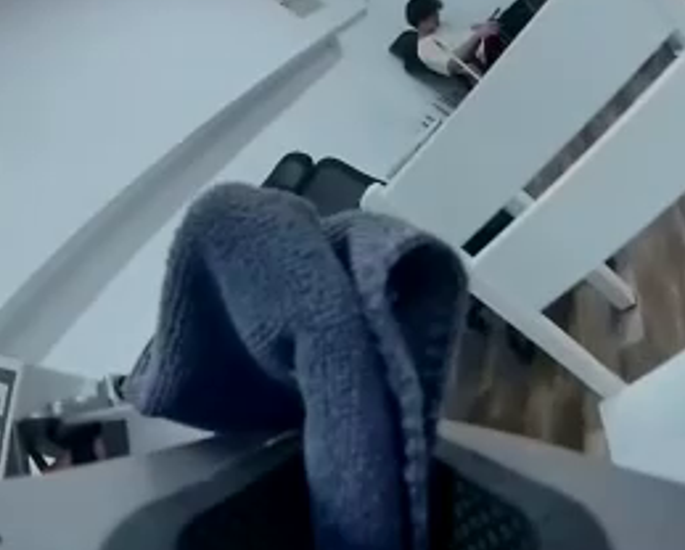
### Estimate depth: the spot at pixel (316, 70).
7.4 feet from the camera.

### What's the spatial distance between the spot at pixel (67, 331) and the cloth near (323, 342)?
About 4.8 feet.

### Which object lies further away from the lens, the cloth near (323, 342) or the spot at pixel (107, 22)?
The spot at pixel (107, 22) is farther.

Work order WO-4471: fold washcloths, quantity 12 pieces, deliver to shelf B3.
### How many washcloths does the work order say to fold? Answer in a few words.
12 pieces

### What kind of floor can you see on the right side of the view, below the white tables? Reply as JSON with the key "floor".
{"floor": "brown wood-look floor"}

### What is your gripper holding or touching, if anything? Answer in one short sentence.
The gripper appears to be holding a blue-grey fabric item.

### The spot at pixel (67, 331) — depth?
Depth: 4.0 feet.

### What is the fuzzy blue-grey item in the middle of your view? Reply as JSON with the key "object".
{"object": "cloth"}

